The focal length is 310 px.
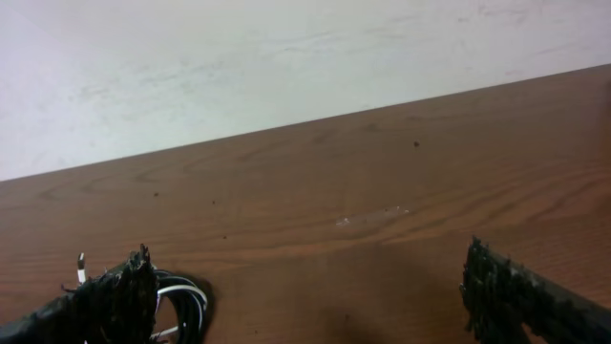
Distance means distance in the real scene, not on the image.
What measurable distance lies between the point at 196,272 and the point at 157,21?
0.421 meters

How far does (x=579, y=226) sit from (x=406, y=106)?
13.82 inches

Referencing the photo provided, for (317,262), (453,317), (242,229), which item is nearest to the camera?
(453,317)

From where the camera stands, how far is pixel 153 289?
95mm

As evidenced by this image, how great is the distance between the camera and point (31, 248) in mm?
444

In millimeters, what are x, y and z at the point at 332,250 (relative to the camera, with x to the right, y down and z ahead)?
(31, 84, 323)

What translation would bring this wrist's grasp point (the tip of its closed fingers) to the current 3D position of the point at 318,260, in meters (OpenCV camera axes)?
(0.016, 0.057, 0.222)

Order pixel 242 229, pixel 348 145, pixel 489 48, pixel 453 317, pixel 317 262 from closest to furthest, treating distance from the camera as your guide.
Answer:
pixel 453 317, pixel 317 262, pixel 242 229, pixel 348 145, pixel 489 48

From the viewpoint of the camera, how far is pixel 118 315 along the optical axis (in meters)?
0.079

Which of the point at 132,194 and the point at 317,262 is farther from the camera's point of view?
the point at 132,194

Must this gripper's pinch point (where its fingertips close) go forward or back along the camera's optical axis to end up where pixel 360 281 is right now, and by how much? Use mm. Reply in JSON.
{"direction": "forward", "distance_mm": 190}

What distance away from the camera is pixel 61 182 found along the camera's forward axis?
24.13 inches

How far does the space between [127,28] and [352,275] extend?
0.532 metres

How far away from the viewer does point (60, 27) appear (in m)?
0.515

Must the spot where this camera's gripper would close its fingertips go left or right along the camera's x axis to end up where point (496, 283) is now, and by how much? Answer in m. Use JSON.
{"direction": "right", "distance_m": 0.049}

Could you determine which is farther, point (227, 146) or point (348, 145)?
point (227, 146)

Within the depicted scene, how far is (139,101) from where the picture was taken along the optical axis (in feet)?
1.907

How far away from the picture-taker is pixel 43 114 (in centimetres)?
58.9

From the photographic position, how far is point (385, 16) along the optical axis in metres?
0.522

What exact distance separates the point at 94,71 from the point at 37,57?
0.095 meters

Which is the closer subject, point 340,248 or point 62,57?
point 340,248

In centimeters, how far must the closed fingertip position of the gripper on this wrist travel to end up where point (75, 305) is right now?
5.7

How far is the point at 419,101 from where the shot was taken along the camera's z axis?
0.594m

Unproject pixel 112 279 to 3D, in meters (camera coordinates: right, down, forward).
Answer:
(-0.049, 0.028, 0.079)

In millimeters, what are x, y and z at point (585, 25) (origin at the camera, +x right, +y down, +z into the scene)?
(498, -255, 541)

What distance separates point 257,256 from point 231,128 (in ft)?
1.122

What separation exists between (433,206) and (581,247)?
12.8 cm
